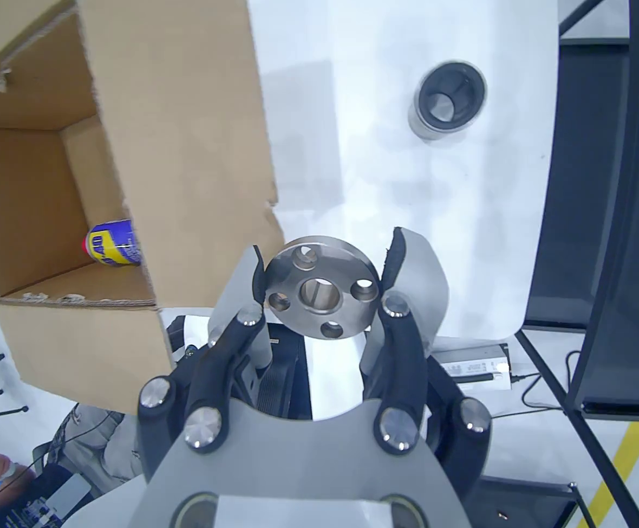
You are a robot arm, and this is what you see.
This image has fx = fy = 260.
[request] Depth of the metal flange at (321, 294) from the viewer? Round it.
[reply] I'd say 0.13 m.
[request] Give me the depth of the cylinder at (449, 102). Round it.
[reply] 0.24 m from the camera.
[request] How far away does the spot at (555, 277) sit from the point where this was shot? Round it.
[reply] Its depth is about 0.76 m.
